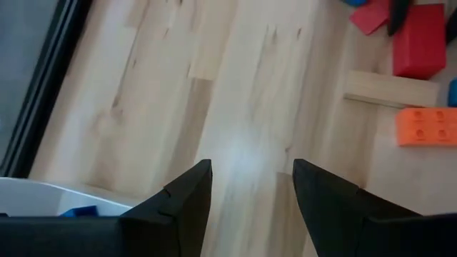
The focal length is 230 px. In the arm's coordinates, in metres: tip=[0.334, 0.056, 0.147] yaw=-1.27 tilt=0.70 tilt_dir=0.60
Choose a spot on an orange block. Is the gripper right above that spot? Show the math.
Orange block: pixel (425, 124)
Where the gripper would land: (273, 189)
Offset right in the image ≈ 0.134 m
Offset up in the image ≈ 0.051 m
Image right, in the arm's axes = (cos(yaw), sin(yaw)) = (cos(-1.27), sin(-1.27)) = (0.296, -0.955)
Image up, in the arm's axes = (-sin(yaw), cos(yaw)) = (0.955, 0.296)
Move = offset right * image right + offset up * image up = 0.134 * (0.296, -0.955) + 0.051 * (0.955, 0.296) = (0.088, -0.113) m
Goal = tip + move = (0.334, 0.056) + (0.088, -0.113) = (0.422, -0.057) m
Distance to move = sqrt(0.088^2 + (-0.113)^2) = 0.143 m
Lined up (within 0.02 m)? 0.143 >= 0.02, so no
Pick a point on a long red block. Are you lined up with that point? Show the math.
Long red block: pixel (419, 39)
Where the gripper would land: (273, 189)
Offset right in the image ≈ 0.139 m
Offset up in the image ≈ 0.124 m
Image right, in the arm's axes = (cos(yaw), sin(yaw)) = (cos(-1.27), sin(-1.27)) = (0.296, -0.955)
Image up, in the arm's axes = (-sin(yaw), cos(yaw)) = (0.955, 0.296)
Move = offset right * image right + offset up * image up = 0.139 * (0.296, -0.955) + 0.124 * (0.955, 0.296) = (0.160, -0.096) m
Goal = tip + move = (0.334, 0.056) + (0.160, -0.096) = (0.494, -0.040) m
Distance to move = sqrt(0.160^2 + (-0.096)^2) = 0.187 m
Lined up (within 0.02 m)? 0.187 >= 0.02, so no
